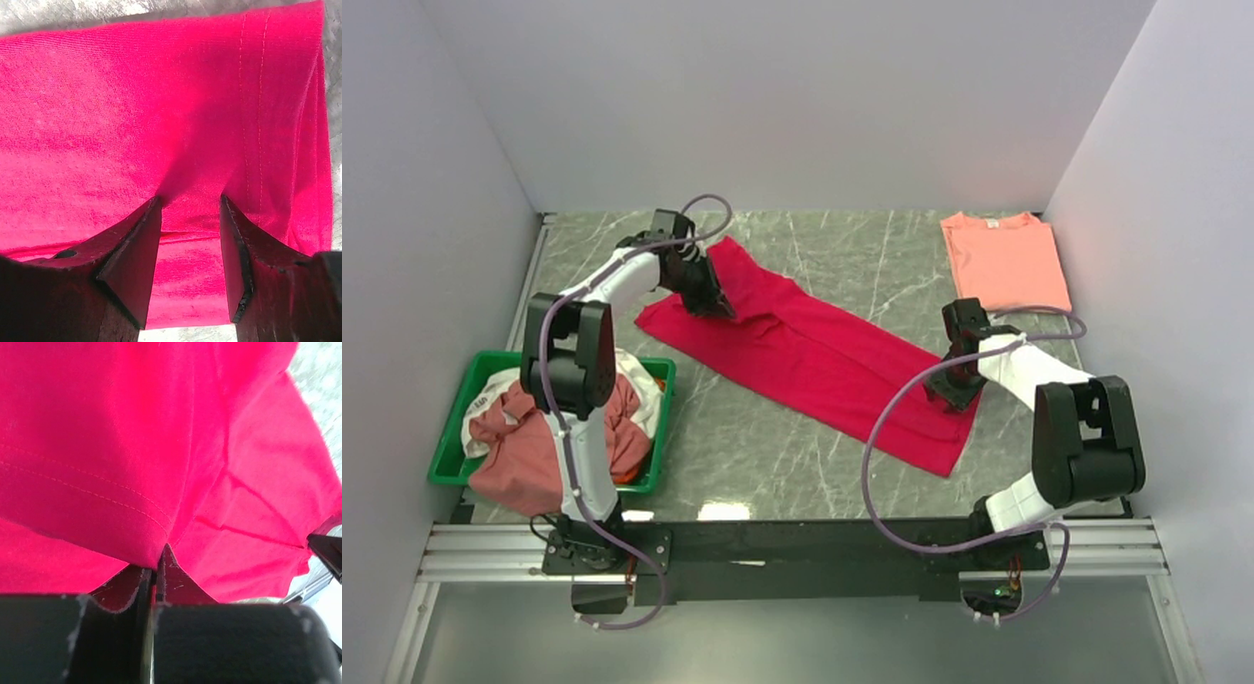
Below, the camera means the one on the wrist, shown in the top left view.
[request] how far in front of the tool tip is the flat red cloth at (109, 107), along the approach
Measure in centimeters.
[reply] 1.8
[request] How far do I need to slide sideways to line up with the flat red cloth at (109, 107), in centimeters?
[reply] left by 3.5
